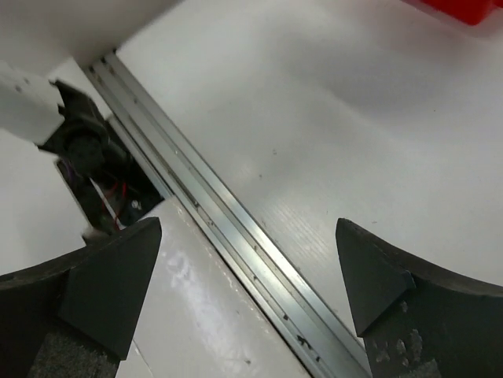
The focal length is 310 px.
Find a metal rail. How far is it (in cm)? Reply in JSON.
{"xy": [320, 340], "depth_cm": 34.8}
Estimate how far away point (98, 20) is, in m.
0.587
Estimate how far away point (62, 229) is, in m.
0.466
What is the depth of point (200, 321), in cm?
37.1
